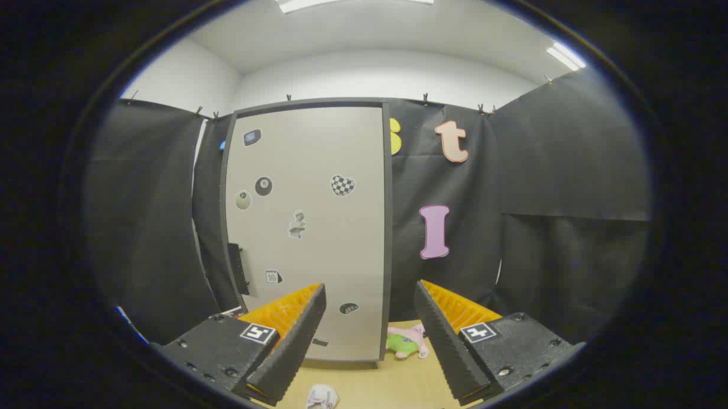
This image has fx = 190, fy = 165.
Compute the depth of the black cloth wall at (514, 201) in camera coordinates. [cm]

The black cloth wall at (514, 201) lies at roughly 76.4 cm from the camera.

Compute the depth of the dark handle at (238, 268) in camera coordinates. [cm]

The dark handle at (238, 268) lies at roughly 36.0 cm from the camera.

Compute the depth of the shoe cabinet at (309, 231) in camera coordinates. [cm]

The shoe cabinet at (309, 231) lies at roughly 38.5 cm from the camera.

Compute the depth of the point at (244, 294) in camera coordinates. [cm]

The point at (244, 294) lies at roughly 36.9 cm from the camera.

